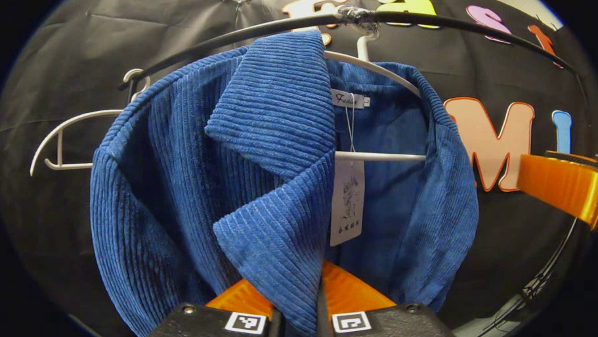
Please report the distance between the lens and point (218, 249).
11.1 centimetres

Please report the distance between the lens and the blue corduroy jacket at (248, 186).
11.2 centimetres

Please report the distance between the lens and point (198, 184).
10.5 centimetres

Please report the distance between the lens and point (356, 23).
15.9 centimetres

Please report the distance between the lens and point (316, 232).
9.8 centimetres

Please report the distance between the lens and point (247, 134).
9.2 centimetres

